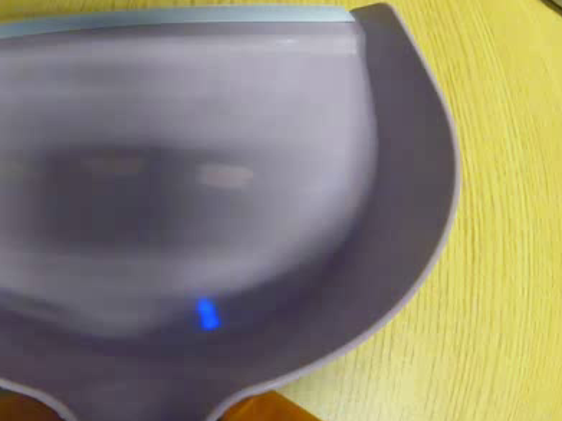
Query: Looking at this photo, what's the depth of the pale lilac plastic dustpan seen at (145, 176)?
Options: 15 cm | 9 cm | 25 cm
Result: 15 cm
Query: When you look at this photo, can you tell me which of the two, the surface at (378, 30) or the surface at (112, 394), is positioned farther away from the camera that took it?
Options: the surface at (378, 30) | the surface at (112, 394)
Result: the surface at (378, 30)
Query: I want the one farther from the camera, the surface at (485, 246) or the surface at (411, 414).
Options: the surface at (485, 246) | the surface at (411, 414)
Result: the surface at (485, 246)
Query: Is the surface at (203, 43) nearer to the point the photo was taken from than the surface at (85, 362)?
Options: Yes | No
Result: No
Query: What depth would a depth sensor at the camera report for the surface at (495, 178)?
Options: 9 cm | 18 cm
Result: 18 cm
